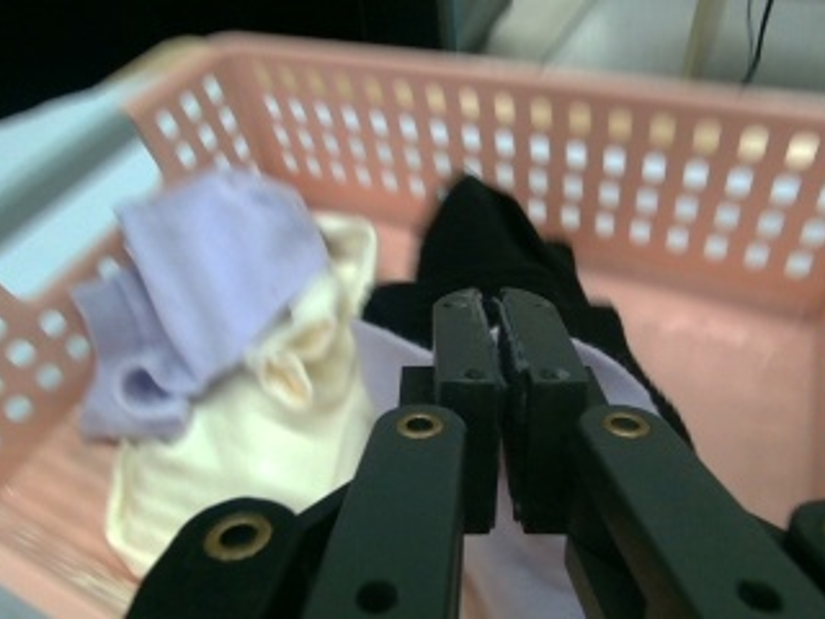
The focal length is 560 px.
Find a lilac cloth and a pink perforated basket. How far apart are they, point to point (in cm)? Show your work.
Lilac cloth: pixel (223, 241), depth ≈ 23.7 cm
Pink perforated basket: pixel (769, 215), depth ≈ 20.4 cm
Offset in the image plane ≈ 21.3 cm
Depth offset = 23.7 - 20.4 = 3.3 cm
Distance = √(offset in the image plane² + depth offset²) = √(21.3² + 3.3²) = 21.6 cm
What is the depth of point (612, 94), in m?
0.20
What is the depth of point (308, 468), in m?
0.20
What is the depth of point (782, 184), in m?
0.19
